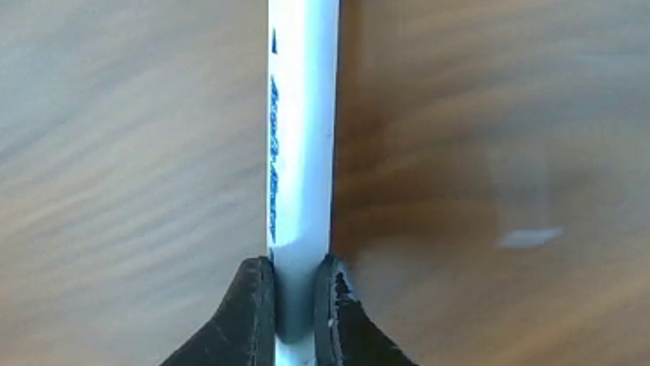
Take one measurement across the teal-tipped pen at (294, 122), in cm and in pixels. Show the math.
True size ≈ 1.3 cm
Edge pixels: (268, 122), (335, 123)
Size in the image = √((335 - 268)² + (123 - 122)²) = 67 px
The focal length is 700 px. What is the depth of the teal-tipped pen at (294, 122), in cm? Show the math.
Distance from the camera = focal length · true size / size in the image = 700 · 1.3 / 67 = 13.6 cm
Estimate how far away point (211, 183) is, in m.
0.169
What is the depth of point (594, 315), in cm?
16.2
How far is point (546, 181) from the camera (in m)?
0.153
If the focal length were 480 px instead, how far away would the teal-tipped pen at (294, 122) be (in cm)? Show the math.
Distance from the camera = focal length · true size / size in the image = 480 · 1.3 / 67 = 9.3 cm
